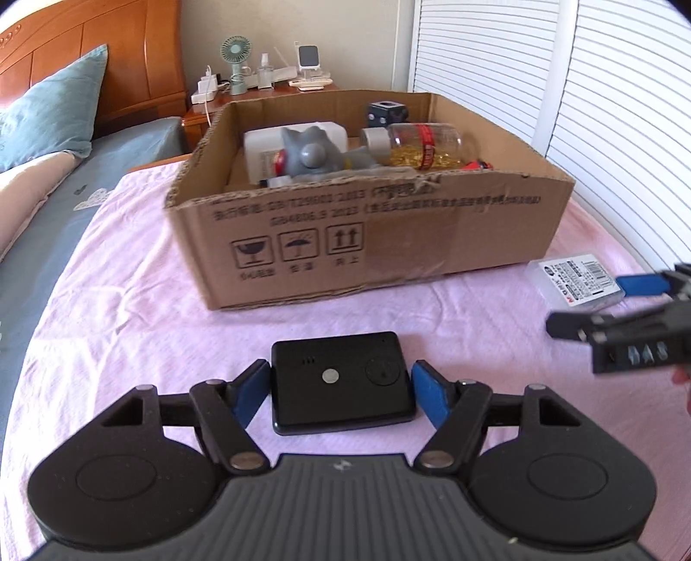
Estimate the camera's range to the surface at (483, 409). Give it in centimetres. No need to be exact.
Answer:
8 centimetres
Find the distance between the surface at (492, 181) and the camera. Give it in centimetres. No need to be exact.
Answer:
15 centimetres
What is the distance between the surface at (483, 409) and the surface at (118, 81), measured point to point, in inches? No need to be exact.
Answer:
47 inches
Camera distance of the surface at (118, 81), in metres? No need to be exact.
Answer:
0.68 metres
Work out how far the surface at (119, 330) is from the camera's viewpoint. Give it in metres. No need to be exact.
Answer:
0.17 metres
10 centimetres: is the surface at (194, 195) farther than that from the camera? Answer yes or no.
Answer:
yes
